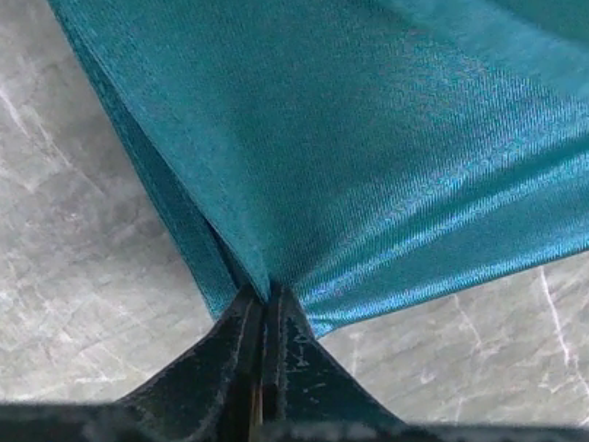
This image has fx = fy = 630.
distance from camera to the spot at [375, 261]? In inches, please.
5.9in
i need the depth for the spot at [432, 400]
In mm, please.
195mm
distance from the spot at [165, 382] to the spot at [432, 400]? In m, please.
0.127m
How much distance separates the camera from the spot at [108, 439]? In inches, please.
1.3in
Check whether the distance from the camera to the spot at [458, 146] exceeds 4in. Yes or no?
yes
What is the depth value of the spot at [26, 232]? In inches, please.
5.1in
